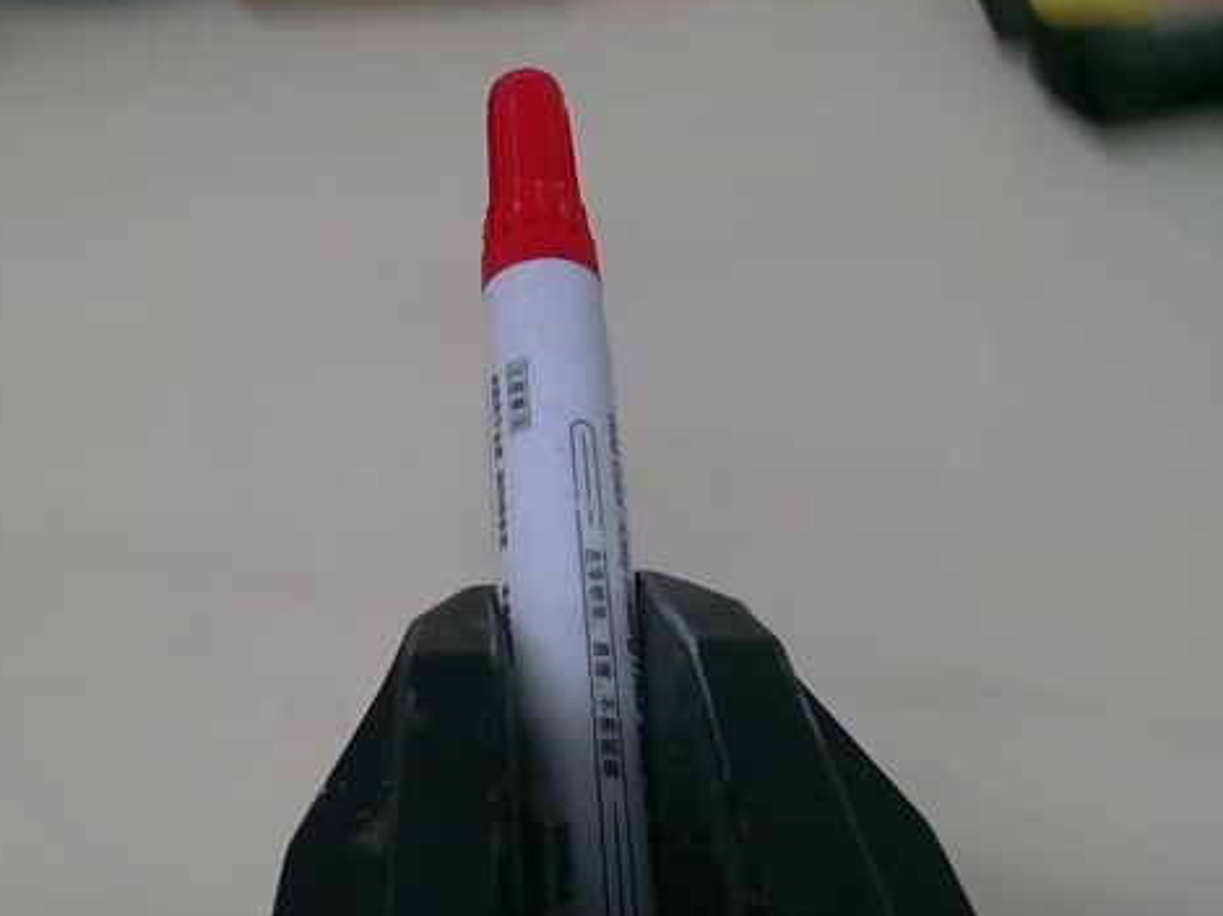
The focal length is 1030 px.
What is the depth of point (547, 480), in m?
0.093
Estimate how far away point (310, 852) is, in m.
0.064
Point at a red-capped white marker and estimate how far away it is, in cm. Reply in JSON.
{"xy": [560, 485], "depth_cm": 9.3}
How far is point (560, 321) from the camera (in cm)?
10.4
